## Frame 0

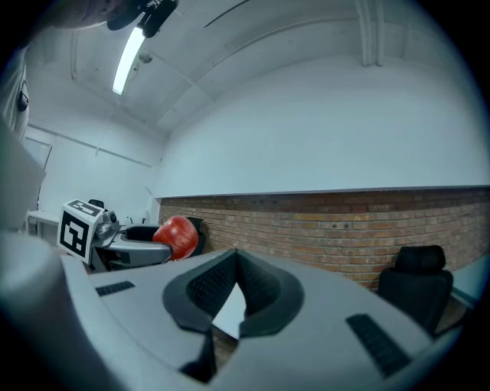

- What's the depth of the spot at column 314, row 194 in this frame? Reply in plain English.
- Somewhere near 29.7 inches.
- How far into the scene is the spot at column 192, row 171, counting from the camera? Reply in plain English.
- The spot at column 192, row 171 sits about 55.9 inches away.
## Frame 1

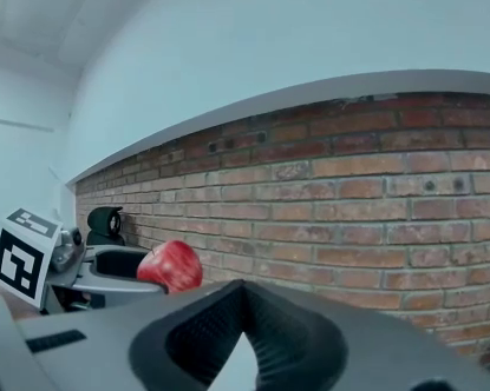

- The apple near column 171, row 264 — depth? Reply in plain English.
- I'd say 7.5 inches.
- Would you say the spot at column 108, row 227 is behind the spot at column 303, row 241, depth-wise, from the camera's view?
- yes
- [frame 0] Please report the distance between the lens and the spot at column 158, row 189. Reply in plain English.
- Roughly 84.1 inches.
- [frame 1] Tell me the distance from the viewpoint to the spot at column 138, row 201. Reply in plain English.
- The spot at column 138, row 201 sits about 34.5 inches away.
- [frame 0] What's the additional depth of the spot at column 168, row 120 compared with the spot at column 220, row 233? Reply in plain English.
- Just about 34.0 inches.
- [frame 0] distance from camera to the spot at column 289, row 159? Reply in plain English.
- 30.2 inches from the camera.
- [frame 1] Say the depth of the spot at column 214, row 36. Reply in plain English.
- Its depth is about 17.8 inches.
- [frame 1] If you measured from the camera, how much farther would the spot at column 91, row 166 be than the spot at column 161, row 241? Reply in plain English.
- About 8.2 inches.
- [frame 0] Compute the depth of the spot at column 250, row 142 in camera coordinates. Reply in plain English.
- That's 38.9 inches.
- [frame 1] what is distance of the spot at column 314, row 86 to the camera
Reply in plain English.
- 13.2 inches or so.
